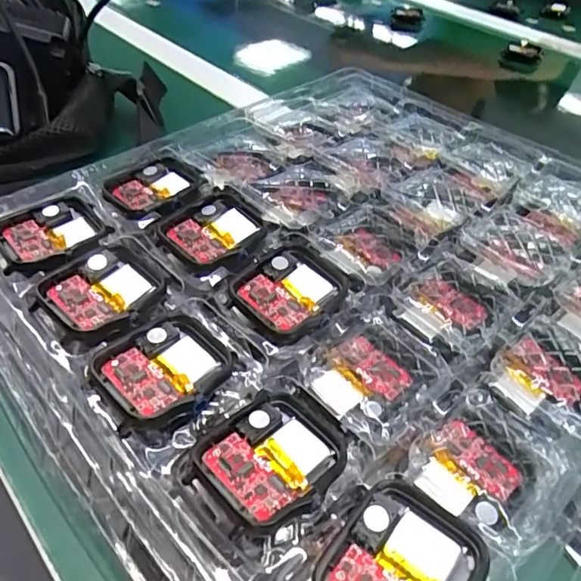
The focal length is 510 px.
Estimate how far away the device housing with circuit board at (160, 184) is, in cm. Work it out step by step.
Edge pixels: (112, 204), (198, 171)
Real span ≈ 4.6 cm
Span in pixels = √((198 - 112)² + (204 - 171)²) = 92 px
Distance = focal length × real span / span in pixels = 510 × 4.6 / 92 = 25.5 cm
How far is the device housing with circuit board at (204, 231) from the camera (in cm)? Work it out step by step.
Edge pixels: (173, 253), (257, 211)
Real span ≈ 4.4 cm
Span in pixels = √((257 - 173)² + (253 - 211)²) = 94 px
Distance = focal length × real span / span in pixels = 510 × 4.4 / 94 = 23.9 cm
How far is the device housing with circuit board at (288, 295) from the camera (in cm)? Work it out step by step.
Edge pixels: (253, 327), (325, 259)
Real span ≈ 4.1 cm
Span in pixels = √((325 - 253)² + (327 - 259)²) = 99 px
Distance = focal length × real span / span in pixels = 510 × 4.1 / 99 = 21.1 cm
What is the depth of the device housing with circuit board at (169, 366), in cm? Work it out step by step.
Edge pixels: (107, 400), (217, 338)
Real span ≈ 4.5 cm
Span in pixels = √((217 - 107)² + (400 - 338)²) = 126 px
Distance = focal length × real span / span in pixels = 510 × 4.5 / 126 = 18.2 cm
